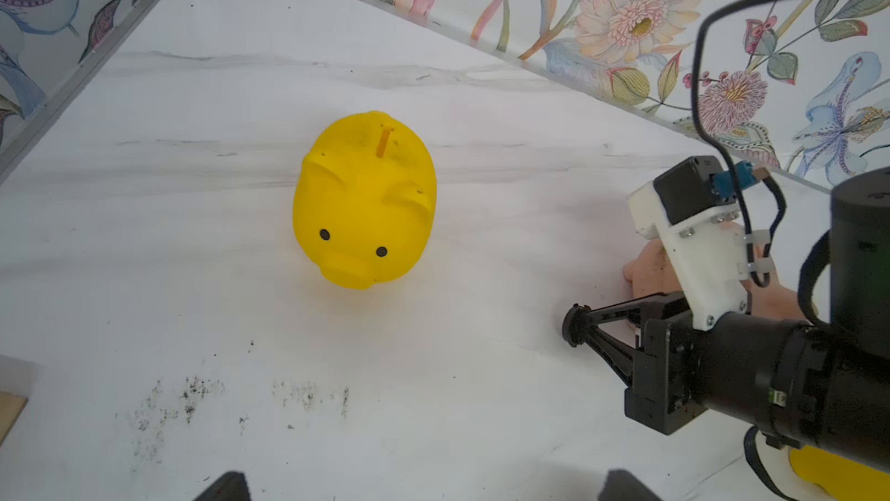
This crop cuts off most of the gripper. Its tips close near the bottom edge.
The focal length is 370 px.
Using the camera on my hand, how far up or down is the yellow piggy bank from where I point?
The yellow piggy bank is 3.1 centimeters up.
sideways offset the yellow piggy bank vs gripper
It comes to 3.7 centimeters to the left.
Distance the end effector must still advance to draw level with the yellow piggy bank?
15.4 centimeters or so.
